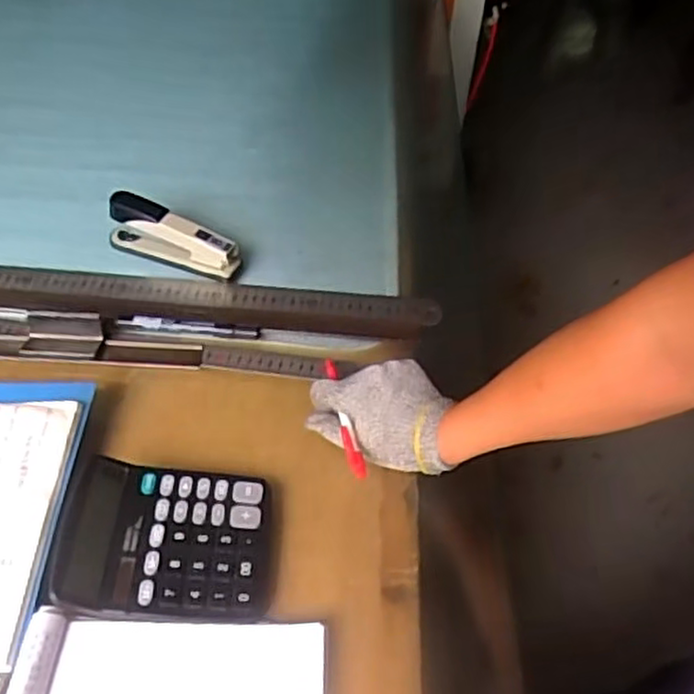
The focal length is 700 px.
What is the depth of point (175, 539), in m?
0.490
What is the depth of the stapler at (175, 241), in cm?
72.1
